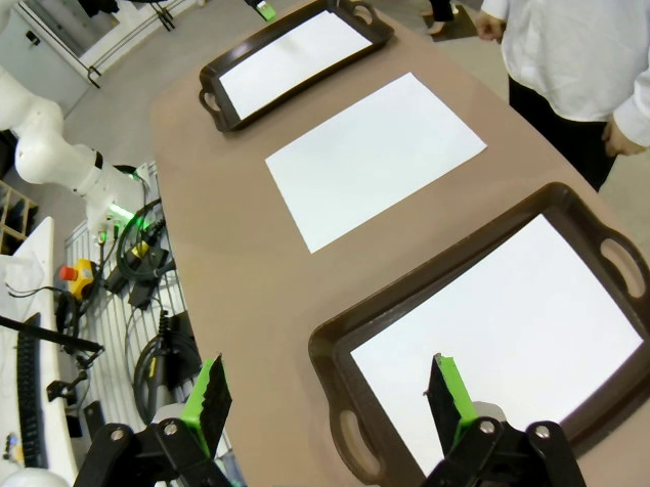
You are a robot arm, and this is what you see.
Next, the distance between the spot at (504,74) and the red stop button @ (72,272). [cm] Answer in JSON. -> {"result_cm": 195.7}
Estimate the camera's range to the red stop button @ (72,272). [cm] Answer in JSON. -> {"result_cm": 81.4}
In this picture, how far from the camera is the spot at (174,434)? [cm] Answer in JSON. -> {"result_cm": 8.5}
Next: the spot at (127,411) or the spot at (33,149), which is closer to the camera? Answer in JSON. -> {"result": "spot at (33,149)"}
Depth reading at the spot at (504,74)? [cm] Answer in JSON. -> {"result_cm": 155.7}
the camera and the spot at (166,141) more than 200 cm apart? Answer in JSON. -> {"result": false}
Depth to the spot at (70,155), please. [cm] Answer in JSON. -> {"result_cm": 68.3}
Depth of the spot at (49,432) from the viewer? [cm] Answer in JSON. -> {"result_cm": 65.7}
